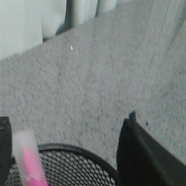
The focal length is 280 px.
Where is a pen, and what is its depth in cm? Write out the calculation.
Position in the image: (31, 167)
Edges: (19, 172), (42, 166)
Size in the image = sqrt((42 - 19)**2 + (172 - 166)**2) = 24 px
True size ~ 1.4 cm
Distance = focal length * true size / size in the image = 280 * 1.4 / 24 = 16.3 cm
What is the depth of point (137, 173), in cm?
9.0
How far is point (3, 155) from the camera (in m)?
0.093
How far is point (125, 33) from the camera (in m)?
0.559
